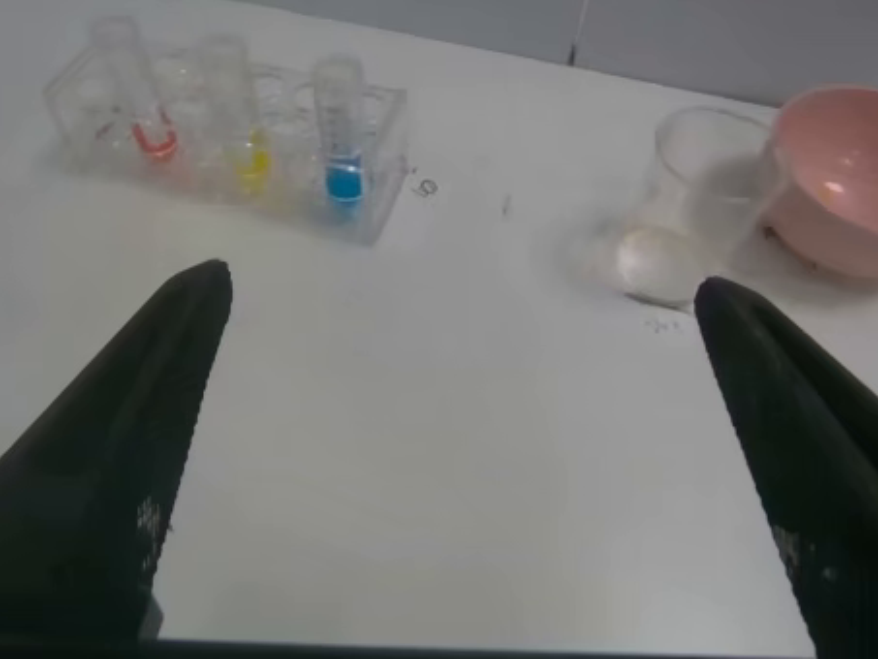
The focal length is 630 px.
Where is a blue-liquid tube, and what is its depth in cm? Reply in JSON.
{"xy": [340, 68], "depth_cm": 36.9}
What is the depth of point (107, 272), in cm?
43.2
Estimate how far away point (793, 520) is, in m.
0.090
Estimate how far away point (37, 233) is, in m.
0.452
